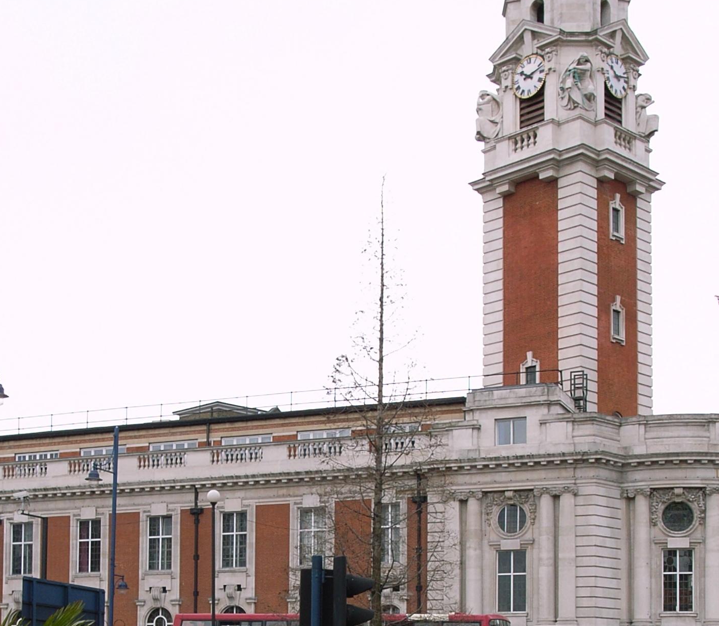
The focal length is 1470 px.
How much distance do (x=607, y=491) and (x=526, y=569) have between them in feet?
13.6

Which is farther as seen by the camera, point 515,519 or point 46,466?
point 46,466

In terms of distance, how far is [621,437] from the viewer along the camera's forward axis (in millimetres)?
54441

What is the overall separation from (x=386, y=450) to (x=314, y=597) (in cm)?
3297

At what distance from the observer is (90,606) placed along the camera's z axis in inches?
724

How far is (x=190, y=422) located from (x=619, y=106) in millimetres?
25022

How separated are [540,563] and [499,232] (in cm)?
1477

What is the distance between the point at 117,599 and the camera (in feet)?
203

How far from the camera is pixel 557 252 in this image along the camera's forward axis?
2312 inches

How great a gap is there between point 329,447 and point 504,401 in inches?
302

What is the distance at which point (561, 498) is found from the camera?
175 ft

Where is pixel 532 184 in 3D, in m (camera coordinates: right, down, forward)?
(7.09, -5.27, 60.27)

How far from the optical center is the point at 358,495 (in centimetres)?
5671

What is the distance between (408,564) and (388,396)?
397 inches

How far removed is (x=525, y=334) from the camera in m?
59.3

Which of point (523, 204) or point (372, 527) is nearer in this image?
point (372, 527)

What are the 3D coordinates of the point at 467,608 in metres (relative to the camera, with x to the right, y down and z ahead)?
(3.99, 10.88, 54.31)

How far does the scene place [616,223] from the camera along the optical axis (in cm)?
6035

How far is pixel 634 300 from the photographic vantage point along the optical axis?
61.0m

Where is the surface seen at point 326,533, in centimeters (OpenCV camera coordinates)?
(-128, 865, 5779)

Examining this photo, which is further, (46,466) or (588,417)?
(46,466)
